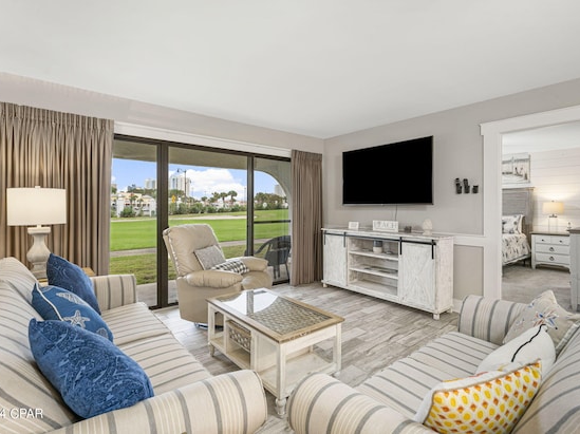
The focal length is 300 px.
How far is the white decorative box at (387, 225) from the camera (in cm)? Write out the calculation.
Edges: (372, 225), (399, 226)
Physical size: about 36.3 cm
Size in the image = sqrt((399 - 372)^2 + (226 - 225)^2) = 27 px
Depth = focal length * physical size / size in the image = 300 * 36.3 / 27 = 403.3 cm
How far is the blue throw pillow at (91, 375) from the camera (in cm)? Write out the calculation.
Edges: (34, 318), (106, 413)
Physical size: about 33.0 cm
Size in the image = sqrt((106 - 34)^2 + (413 - 318)^2) = 119 px
Depth = focal length * physical size / size in the image = 300 * 33.0 / 119 = 83.2 cm
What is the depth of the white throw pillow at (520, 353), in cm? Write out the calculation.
Edges: (483, 359), (555, 361)
Physical size: about 24.6 cm
Size in the image = sqrt((555 - 483)^2 + (361 - 359)^2) = 72 px
Depth = focal length * physical size / size in the image = 300 * 24.6 / 72 = 102.5 cm
